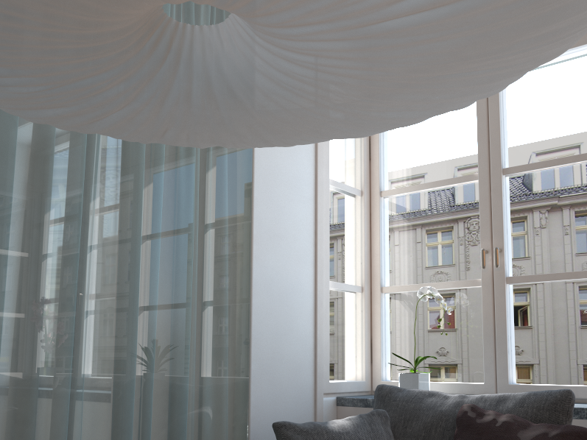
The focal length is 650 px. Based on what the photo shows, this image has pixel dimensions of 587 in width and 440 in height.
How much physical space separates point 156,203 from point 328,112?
1321mm

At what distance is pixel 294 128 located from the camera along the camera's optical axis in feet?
4.48

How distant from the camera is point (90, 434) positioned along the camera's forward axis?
6.88 ft

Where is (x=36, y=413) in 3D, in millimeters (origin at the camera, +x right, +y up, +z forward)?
(-791, -593, 1964)

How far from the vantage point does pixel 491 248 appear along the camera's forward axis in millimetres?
3137

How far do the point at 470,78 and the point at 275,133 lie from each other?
424 millimetres

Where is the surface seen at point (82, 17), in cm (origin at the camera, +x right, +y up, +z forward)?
(-30, 29, 96)

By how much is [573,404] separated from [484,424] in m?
0.32

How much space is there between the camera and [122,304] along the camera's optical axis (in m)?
2.27

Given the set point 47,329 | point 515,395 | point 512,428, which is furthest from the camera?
point 515,395

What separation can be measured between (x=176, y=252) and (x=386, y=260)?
128 ft

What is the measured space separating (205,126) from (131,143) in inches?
44.6

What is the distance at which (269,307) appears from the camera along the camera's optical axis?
9.41ft

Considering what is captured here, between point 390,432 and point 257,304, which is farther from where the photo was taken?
point 257,304

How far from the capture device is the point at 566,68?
2761cm

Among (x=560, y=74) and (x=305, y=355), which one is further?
(x=560, y=74)

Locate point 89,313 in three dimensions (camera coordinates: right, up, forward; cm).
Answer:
(-68, -31, 216)

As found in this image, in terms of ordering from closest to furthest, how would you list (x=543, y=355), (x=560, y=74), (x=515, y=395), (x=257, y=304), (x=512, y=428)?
(x=512, y=428) → (x=515, y=395) → (x=257, y=304) → (x=560, y=74) → (x=543, y=355)

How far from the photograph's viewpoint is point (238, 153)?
285 cm

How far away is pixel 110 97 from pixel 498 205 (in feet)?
7.71

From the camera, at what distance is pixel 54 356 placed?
2.04m

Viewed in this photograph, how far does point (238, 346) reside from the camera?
2683mm

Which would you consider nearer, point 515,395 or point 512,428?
point 512,428
